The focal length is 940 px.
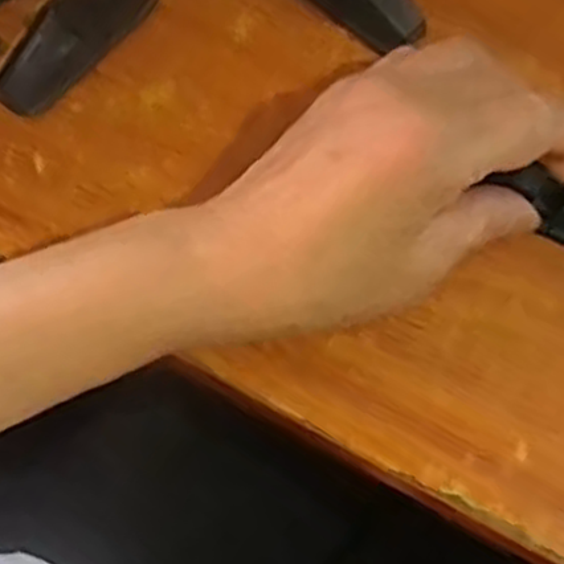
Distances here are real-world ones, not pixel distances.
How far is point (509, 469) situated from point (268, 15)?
0.200 meters

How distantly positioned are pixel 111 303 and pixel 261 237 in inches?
2.09

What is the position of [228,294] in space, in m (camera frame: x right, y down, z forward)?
(-0.017, 0.004, 0.300)

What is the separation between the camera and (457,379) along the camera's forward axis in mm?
346

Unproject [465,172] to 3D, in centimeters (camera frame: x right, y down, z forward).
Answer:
(5.7, -3.4, 29.9)

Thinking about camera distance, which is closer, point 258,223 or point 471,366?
point 258,223

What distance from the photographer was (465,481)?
0.338m

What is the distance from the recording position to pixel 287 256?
29.8cm

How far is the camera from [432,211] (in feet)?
0.991

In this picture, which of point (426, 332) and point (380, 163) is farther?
point (426, 332)

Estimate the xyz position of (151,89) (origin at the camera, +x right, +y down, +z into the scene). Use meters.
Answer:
(-0.052, -0.076, 0.368)

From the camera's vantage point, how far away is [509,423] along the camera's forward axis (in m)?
0.344

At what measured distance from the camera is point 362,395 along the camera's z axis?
34.2 centimetres

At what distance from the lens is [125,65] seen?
1.211ft

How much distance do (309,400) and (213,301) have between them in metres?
0.062

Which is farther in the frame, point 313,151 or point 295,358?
point 295,358

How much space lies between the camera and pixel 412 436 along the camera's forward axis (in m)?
0.341

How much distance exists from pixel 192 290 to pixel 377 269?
60 millimetres

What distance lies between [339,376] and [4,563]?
17.9 centimetres

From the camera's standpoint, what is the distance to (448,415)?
34.3 centimetres
